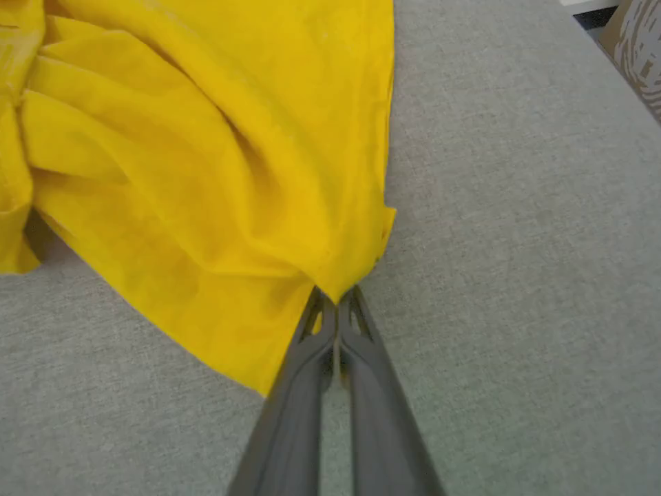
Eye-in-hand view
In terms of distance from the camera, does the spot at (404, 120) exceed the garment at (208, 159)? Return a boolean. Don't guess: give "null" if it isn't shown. true
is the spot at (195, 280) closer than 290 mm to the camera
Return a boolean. true
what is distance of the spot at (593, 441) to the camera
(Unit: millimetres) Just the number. 116
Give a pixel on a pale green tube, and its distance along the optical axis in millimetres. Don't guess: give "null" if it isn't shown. null
